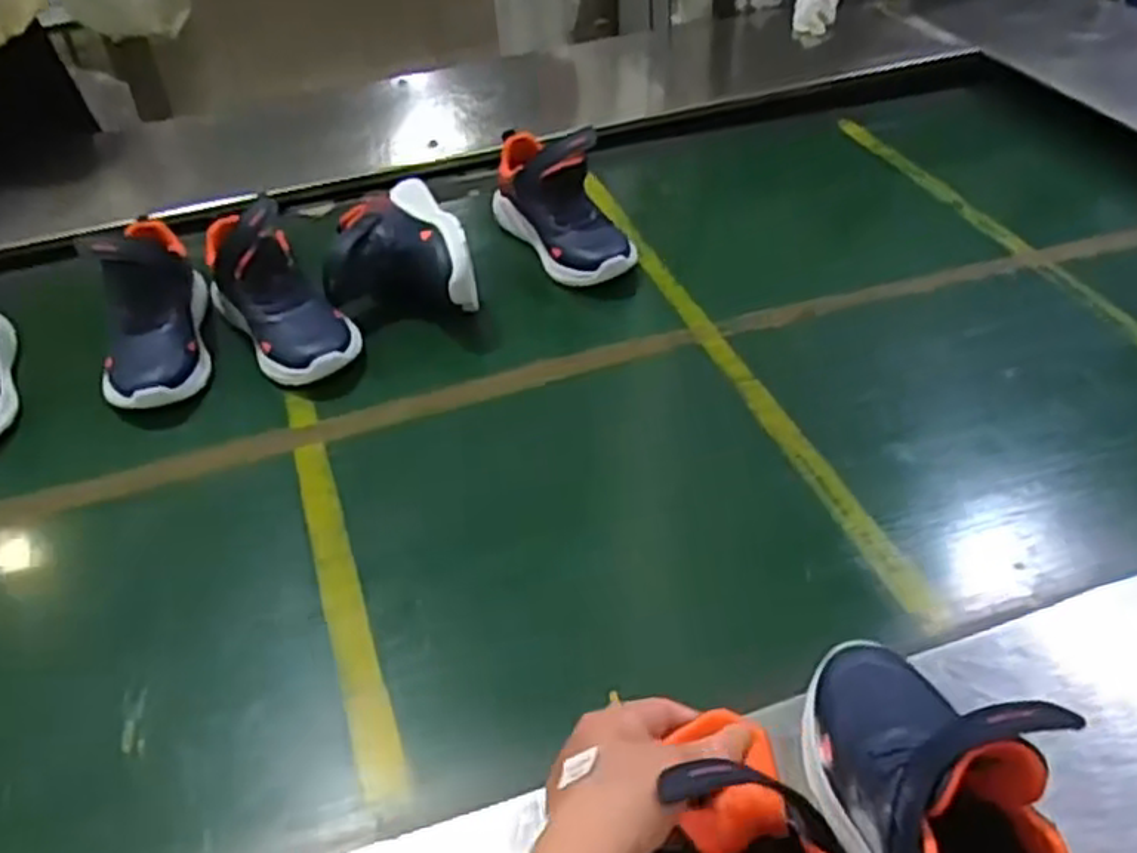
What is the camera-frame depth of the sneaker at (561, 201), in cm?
89.0
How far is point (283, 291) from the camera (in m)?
0.771
